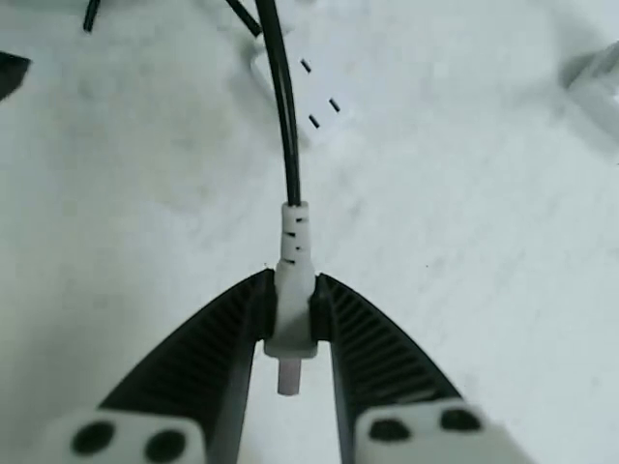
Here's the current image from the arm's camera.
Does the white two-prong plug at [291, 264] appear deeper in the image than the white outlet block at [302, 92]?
no
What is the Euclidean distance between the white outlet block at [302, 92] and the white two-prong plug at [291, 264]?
11.9cm
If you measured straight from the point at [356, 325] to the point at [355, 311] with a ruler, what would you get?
0.6cm
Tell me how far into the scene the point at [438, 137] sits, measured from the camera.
22.1cm
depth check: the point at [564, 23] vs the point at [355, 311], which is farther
the point at [564, 23]
